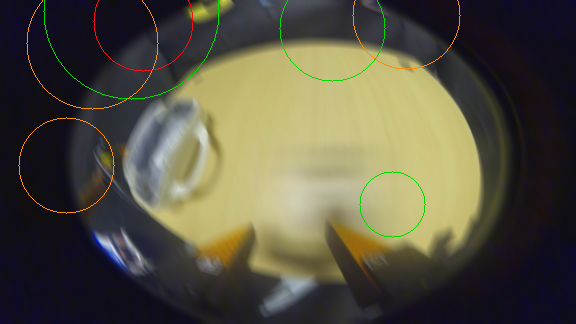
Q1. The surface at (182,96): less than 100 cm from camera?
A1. Yes

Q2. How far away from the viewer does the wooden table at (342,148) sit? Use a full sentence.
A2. The wooden table at (342,148) lies at roughly 20.4 cm from the camera.

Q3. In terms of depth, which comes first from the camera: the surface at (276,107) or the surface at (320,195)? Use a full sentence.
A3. Comparing the surface at (276,107) and the surface at (320,195), the smaller distance from the camera belongs to the surface at (320,195).

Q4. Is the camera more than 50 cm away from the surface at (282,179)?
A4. No

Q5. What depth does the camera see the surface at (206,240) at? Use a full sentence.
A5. Looking through the camera, the surface at (206,240) is about 20.7 cm away.

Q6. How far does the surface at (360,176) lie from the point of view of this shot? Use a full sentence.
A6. Relative to the camera, the surface at (360,176) sits at a depth of 18.7 cm.

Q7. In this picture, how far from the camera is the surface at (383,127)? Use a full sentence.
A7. From the lens, the surface at (383,127) is about 19.7 cm away.

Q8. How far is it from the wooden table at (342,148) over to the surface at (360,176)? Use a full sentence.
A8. The straight-line distance between the wooden table at (342,148) and the surface at (360,176) is 5.3 cm.

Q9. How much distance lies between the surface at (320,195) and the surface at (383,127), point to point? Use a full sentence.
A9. distance from the surface at (320,195) to the surface at (383,127) is roughly 16.7 cm

